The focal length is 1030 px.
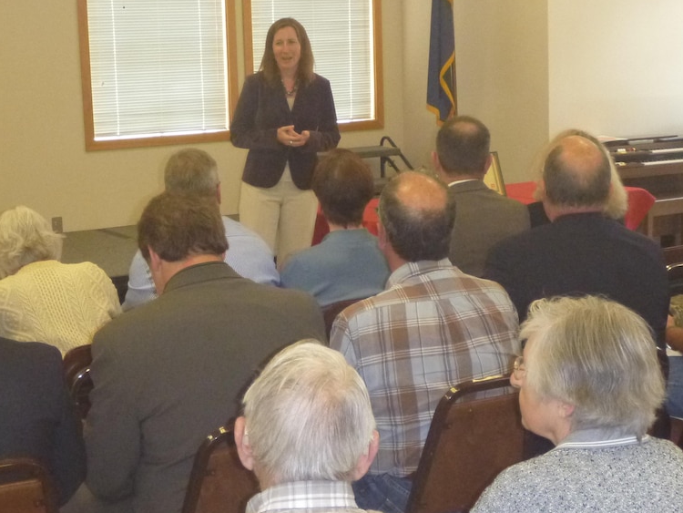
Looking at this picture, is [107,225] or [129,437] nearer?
[129,437]

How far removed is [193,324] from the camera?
2.18 metres

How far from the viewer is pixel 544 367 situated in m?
1.66

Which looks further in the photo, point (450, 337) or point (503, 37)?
point (503, 37)

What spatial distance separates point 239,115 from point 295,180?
44cm

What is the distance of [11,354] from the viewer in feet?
6.88

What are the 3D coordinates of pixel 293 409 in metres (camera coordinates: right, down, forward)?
(-0.06, 0.20, 1.38)

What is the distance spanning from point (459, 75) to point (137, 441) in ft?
16.9

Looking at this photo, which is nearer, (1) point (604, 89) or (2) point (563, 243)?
(2) point (563, 243)

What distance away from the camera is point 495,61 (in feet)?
21.3

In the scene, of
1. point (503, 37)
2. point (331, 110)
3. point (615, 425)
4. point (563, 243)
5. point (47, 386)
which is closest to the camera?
point (615, 425)

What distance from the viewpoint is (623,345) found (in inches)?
64.6

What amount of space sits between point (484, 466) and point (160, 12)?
198 inches

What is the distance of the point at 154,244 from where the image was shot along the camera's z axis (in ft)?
7.90

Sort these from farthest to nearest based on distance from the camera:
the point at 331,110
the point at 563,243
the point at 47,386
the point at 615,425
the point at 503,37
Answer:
the point at 503,37 > the point at 331,110 > the point at 563,243 > the point at 47,386 > the point at 615,425

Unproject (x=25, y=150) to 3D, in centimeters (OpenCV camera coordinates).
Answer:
(-196, -65, 636)

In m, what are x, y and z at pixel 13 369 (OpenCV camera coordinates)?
(-0.66, 0.23, 2.09)

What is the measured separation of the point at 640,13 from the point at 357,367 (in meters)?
4.74

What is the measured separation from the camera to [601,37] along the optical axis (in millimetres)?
6189

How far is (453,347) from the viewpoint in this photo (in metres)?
2.35

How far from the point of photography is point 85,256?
18.9 feet

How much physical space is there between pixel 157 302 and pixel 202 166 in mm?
1390

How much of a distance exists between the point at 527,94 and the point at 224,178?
2.09m
